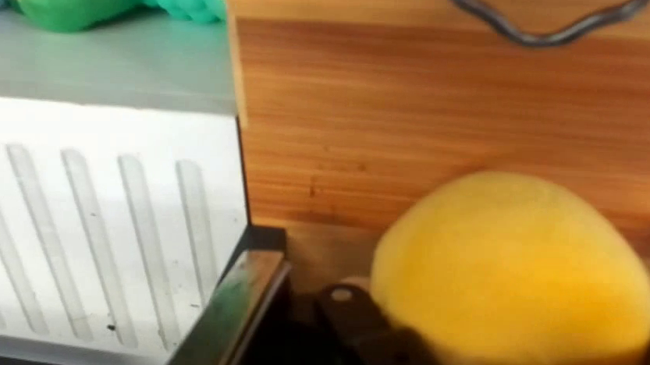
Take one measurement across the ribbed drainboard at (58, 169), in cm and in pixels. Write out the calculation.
Real span ≈ 12.5 cm
Opposite edges: (51, 362), (63, 35)
Span in the image = √((63 - 51)² + (362 - 35)²) = 327 px
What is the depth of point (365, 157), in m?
0.151
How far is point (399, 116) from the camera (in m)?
0.143
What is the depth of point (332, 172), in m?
0.155
